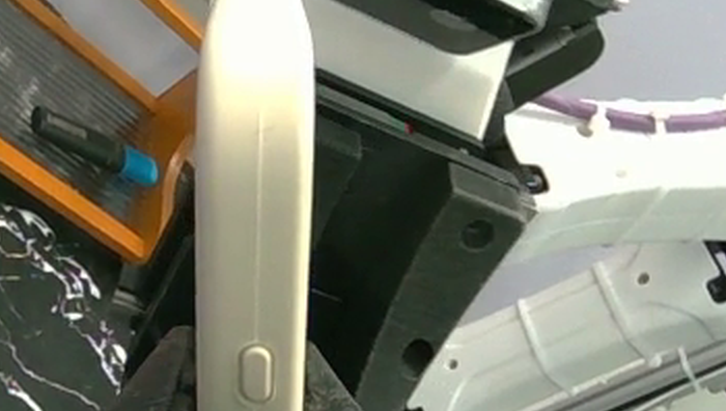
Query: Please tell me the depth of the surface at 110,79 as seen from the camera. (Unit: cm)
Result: 72.0 cm
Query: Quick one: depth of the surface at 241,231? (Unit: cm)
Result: 9.8 cm
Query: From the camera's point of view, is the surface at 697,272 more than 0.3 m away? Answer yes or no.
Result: yes
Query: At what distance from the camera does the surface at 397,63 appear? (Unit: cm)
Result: 21.8 cm
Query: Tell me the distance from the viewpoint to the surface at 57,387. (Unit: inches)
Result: 20.4 in
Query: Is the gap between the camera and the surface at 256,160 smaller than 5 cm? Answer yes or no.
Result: no
